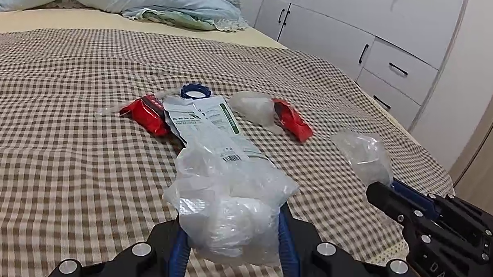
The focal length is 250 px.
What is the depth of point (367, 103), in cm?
74.0
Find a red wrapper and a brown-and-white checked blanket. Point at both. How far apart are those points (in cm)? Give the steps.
Red wrapper: pixel (291, 120), depth ≈ 42.6 cm
Brown-and-white checked blanket: pixel (21, 181), depth ≈ 17.9 cm
Offset in the image plane ≈ 31.6 cm
Depth offset = 42.6 - 17.9 = 24.7 cm
Distance = √(offset in the image plane² + depth offset²) = √(31.6² + 24.7²) = 40.1 cm
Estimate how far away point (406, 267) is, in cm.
6.0
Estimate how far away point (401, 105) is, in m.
1.06
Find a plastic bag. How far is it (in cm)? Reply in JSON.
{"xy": [368, 159], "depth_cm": 16.6}
